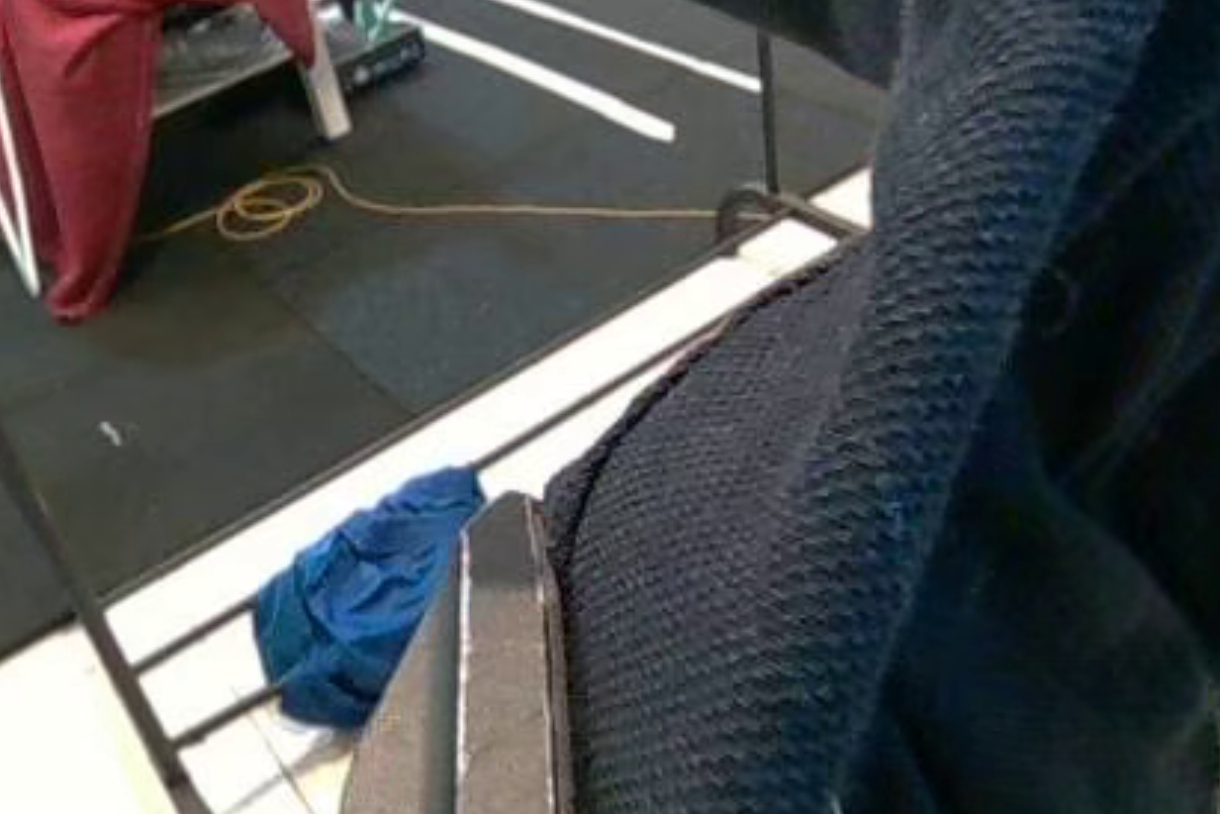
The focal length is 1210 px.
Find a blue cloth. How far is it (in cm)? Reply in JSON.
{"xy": [363, 607], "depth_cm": 111.2}
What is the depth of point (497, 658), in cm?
7.6
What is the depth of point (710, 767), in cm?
6.1
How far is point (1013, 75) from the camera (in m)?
0.063
